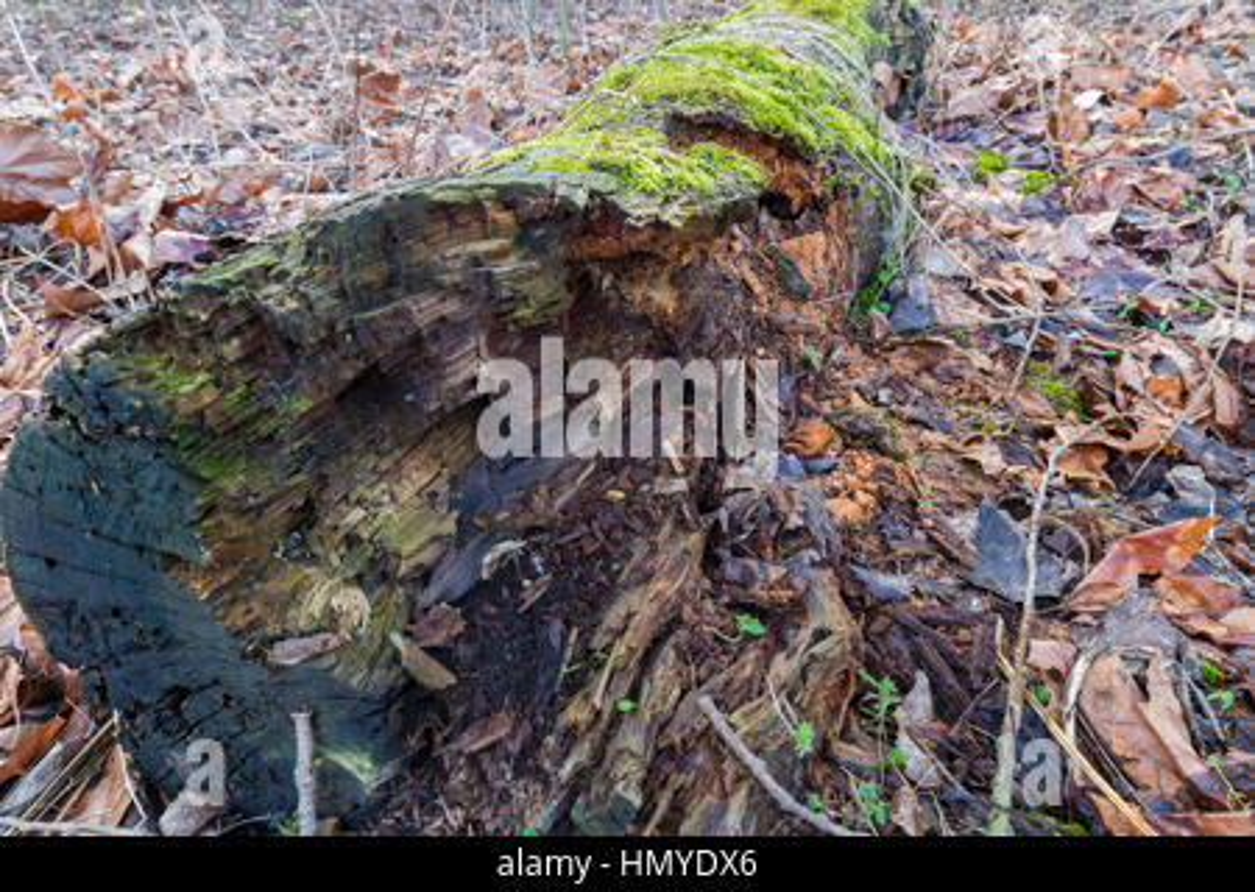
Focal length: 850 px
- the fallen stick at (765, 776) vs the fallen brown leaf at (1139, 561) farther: The fallen brown leaf
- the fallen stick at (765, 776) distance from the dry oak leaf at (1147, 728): 27.5 centimetres
